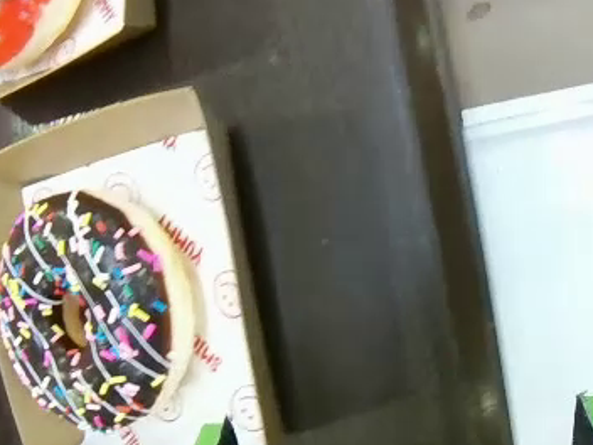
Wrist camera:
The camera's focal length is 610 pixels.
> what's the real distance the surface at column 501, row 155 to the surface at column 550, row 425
18.5 cm
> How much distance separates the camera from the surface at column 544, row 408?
37.1 cm
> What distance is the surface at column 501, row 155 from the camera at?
36.8 cm
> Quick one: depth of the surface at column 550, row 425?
37.1 cm
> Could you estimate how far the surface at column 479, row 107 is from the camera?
35.3 cm
